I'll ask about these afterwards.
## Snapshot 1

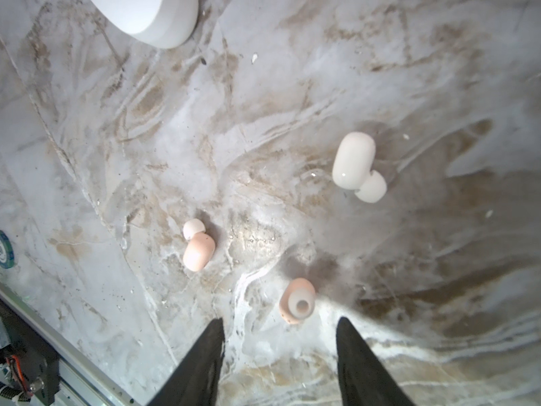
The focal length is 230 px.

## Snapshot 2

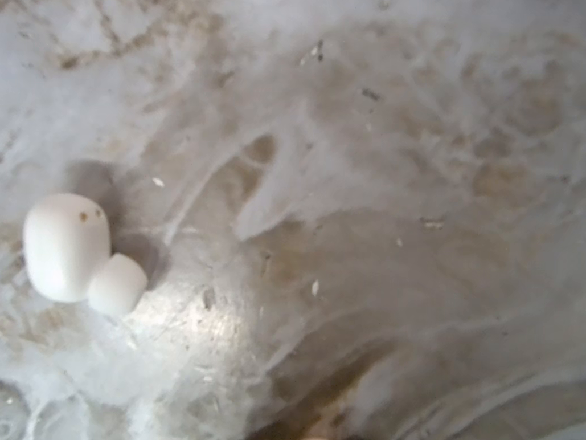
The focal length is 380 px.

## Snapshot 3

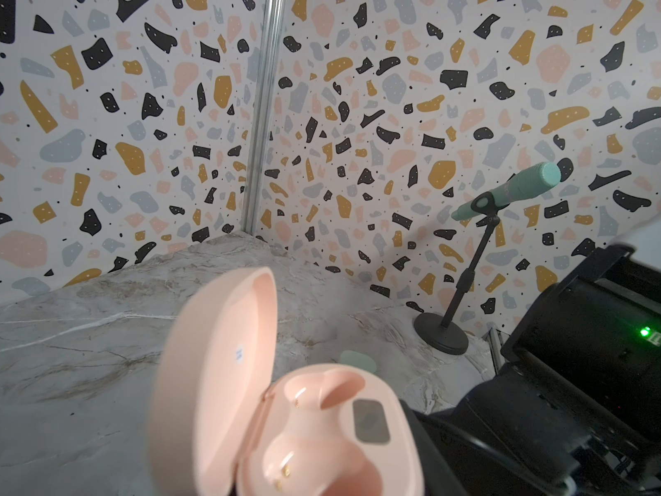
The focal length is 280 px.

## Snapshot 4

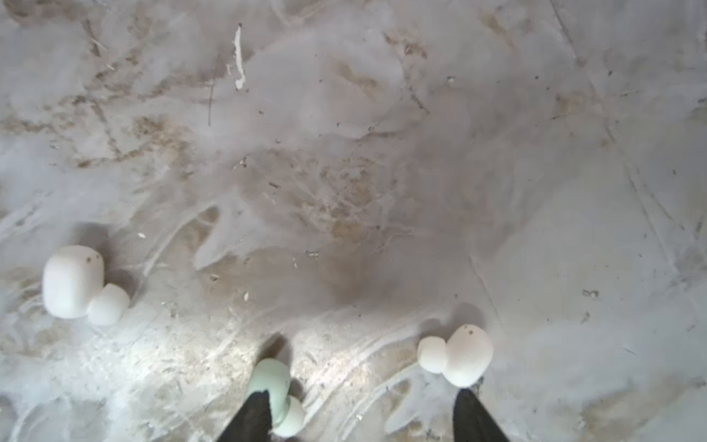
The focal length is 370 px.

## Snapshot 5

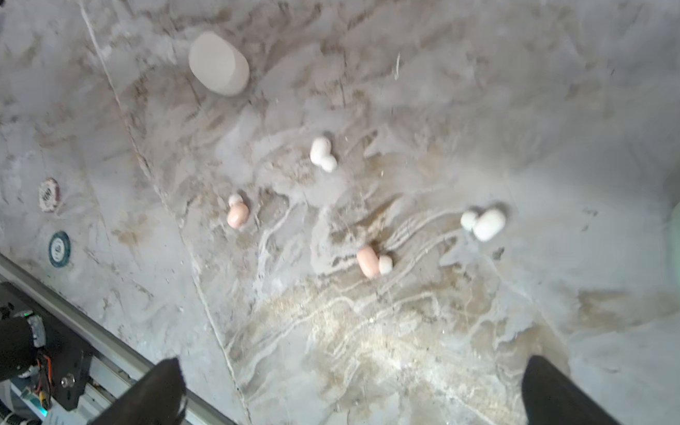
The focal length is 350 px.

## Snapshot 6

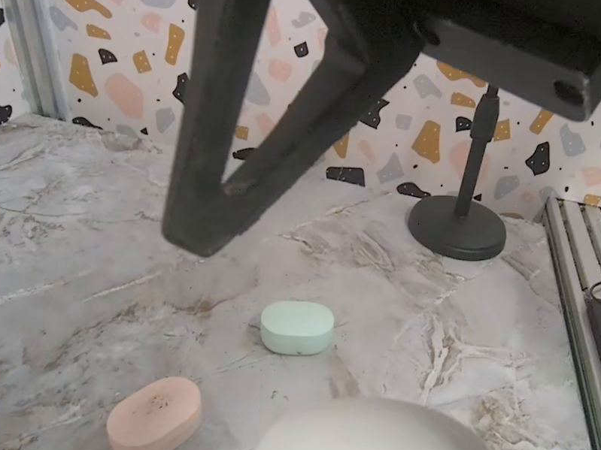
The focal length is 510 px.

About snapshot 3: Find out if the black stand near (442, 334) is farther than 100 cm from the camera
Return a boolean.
false
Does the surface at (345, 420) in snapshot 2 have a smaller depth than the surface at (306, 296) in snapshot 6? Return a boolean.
true
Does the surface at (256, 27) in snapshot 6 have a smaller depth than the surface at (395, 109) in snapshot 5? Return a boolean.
true
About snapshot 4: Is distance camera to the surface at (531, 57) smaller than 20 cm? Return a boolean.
true
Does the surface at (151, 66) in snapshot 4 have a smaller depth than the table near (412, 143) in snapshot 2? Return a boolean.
false
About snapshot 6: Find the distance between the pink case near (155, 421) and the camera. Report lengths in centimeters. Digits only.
32.6
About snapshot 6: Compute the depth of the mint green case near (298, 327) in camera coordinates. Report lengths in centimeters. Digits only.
40.3
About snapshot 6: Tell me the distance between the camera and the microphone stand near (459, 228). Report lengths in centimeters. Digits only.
55.7
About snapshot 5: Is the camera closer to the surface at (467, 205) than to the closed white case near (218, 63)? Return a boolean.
true
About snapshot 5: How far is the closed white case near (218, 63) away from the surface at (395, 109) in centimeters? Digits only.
16.3
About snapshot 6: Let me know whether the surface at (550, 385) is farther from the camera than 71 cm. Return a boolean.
false
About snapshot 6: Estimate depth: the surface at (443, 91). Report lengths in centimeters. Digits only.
64.4
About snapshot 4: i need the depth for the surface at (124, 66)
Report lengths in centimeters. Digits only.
11.8
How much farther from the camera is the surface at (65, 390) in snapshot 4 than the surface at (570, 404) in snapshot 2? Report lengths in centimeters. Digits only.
5.1
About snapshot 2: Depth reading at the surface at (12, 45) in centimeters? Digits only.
8.2
